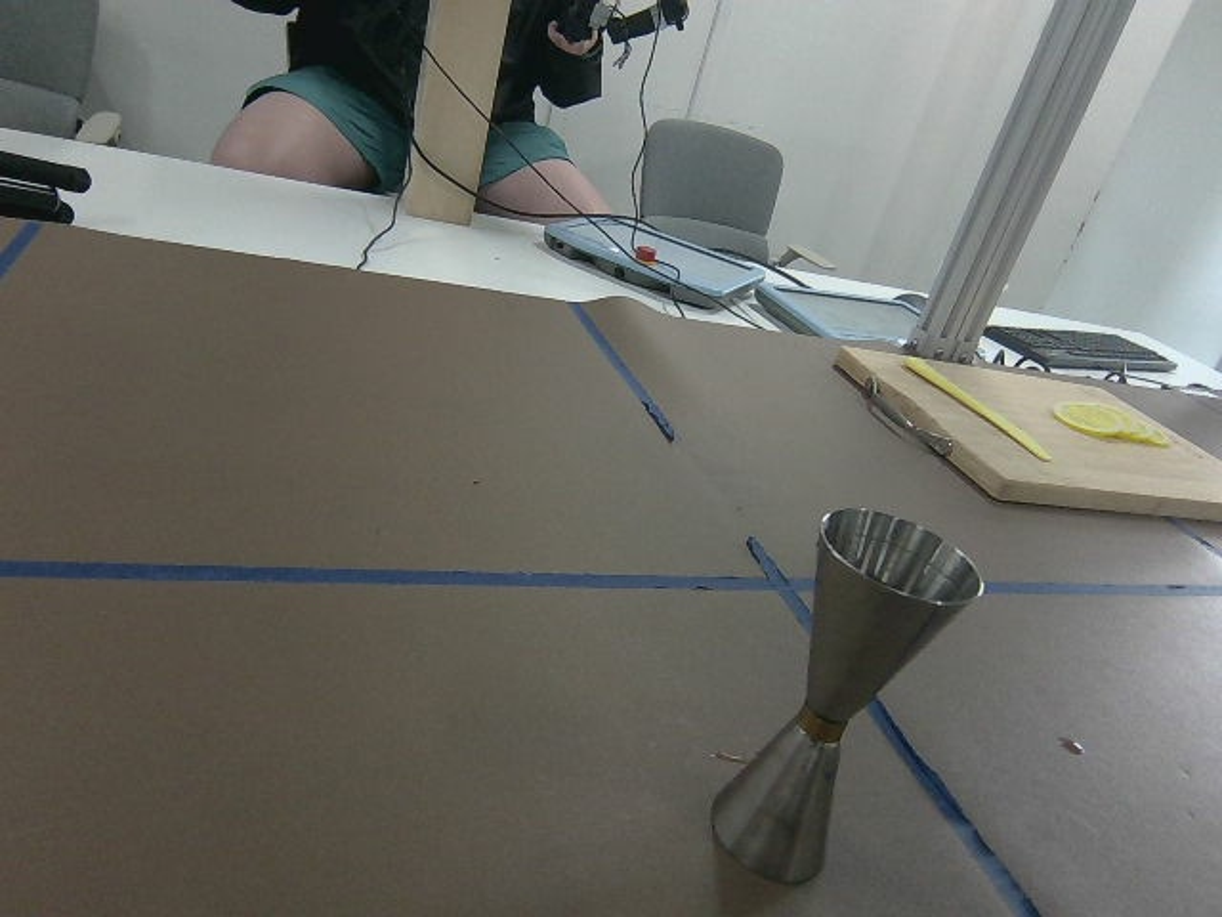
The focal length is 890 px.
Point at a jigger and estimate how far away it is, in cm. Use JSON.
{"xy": [875, 600], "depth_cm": 23.9}
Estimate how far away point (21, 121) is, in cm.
184.5
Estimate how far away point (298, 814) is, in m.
0.266
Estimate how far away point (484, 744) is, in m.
0.308
